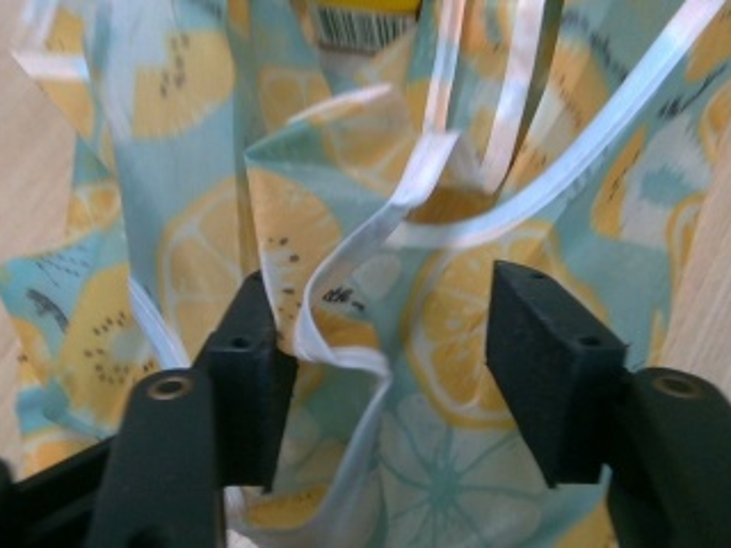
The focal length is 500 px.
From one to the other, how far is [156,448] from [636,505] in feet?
0.20

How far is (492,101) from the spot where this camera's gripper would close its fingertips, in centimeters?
7.1

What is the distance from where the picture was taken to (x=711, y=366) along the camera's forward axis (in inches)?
5.62

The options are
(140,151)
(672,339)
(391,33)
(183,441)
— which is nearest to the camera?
(183,441)

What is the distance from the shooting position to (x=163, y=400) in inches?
2.55

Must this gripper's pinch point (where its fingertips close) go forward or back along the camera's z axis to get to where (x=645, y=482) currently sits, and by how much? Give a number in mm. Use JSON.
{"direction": "back", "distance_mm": 53}

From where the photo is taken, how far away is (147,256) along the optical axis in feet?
0.36

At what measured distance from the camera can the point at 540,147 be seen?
0.445 ft

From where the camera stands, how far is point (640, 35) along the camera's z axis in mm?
143

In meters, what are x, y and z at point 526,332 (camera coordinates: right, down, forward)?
(0.027, 0.010, 0.084)

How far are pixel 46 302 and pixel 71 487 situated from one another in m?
0.11

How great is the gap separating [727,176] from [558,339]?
0.409 feet

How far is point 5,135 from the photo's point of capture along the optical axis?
0.653ft

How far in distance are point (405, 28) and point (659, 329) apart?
0.393 feet

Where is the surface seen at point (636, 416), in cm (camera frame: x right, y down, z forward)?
(3.5, 1.8, 6.5)

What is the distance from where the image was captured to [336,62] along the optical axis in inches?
7.00

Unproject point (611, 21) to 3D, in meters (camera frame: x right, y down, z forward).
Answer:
(0.069, -0.071, 0.142)

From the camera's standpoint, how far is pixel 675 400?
65 mm

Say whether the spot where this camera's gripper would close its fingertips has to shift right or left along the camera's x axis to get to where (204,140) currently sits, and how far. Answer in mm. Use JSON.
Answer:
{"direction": "left", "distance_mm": 40}

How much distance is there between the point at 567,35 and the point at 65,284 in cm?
16.8

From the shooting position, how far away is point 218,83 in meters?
0.12

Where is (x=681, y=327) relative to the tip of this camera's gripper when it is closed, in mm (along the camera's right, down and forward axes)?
(86, 8, 31)

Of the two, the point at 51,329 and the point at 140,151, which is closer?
the point at 140,151

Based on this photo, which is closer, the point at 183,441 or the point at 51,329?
the point at 183,441

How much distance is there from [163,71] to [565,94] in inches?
4.33

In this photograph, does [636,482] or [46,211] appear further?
[46,211]

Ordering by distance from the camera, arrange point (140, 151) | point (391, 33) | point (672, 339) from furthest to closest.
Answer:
1. point (391, 33)
2. point (672, 339)
3. point (140, 151)
